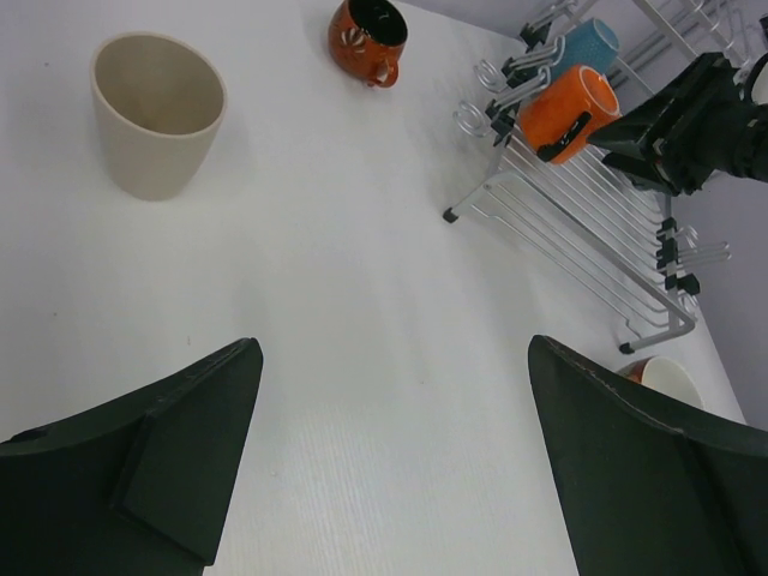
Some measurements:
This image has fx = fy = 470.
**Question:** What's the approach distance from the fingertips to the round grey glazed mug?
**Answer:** 9.6 in

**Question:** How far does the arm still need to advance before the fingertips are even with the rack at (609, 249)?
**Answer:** 11.3 in

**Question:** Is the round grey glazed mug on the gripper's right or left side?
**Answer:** left

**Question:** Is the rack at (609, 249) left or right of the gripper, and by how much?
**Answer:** right: 9.4 in

